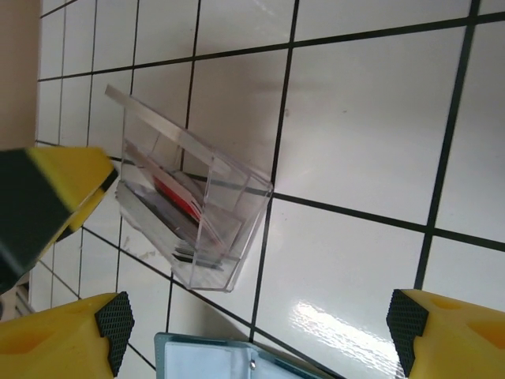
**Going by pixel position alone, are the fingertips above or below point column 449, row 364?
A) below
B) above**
B)

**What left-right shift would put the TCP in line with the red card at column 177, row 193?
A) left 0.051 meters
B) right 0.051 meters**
A)

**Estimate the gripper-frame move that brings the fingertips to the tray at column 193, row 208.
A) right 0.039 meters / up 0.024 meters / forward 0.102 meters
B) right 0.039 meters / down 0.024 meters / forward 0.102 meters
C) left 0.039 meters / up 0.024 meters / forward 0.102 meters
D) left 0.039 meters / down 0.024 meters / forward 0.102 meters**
D)

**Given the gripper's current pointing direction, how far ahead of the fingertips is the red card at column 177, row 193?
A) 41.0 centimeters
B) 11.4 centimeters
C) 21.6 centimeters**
B)

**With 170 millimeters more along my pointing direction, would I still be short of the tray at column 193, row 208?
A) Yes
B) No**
B)

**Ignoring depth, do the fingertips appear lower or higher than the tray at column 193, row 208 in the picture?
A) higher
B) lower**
B)

